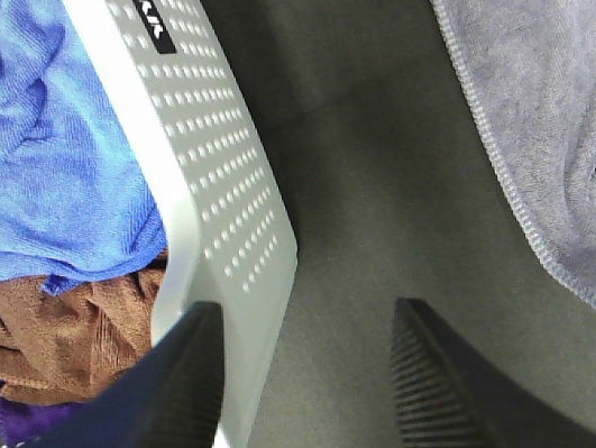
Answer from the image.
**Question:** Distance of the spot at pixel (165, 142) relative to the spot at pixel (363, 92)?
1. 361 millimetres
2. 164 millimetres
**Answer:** 2. 164 millimetres

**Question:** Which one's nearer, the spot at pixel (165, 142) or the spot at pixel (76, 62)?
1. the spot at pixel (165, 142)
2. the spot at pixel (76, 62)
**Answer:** 1. the spot at pixel (165, 142)

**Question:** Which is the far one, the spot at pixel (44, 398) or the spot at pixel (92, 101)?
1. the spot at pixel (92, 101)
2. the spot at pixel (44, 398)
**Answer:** 2. the spot at pixel (44, 398)

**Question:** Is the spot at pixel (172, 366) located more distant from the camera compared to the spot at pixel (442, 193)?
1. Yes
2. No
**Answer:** 2. No

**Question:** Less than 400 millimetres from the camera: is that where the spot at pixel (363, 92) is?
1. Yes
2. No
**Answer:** 1. Yes

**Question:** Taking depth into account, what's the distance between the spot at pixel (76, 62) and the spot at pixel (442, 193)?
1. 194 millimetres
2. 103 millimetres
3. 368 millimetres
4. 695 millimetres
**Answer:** 1. 194 millimetres

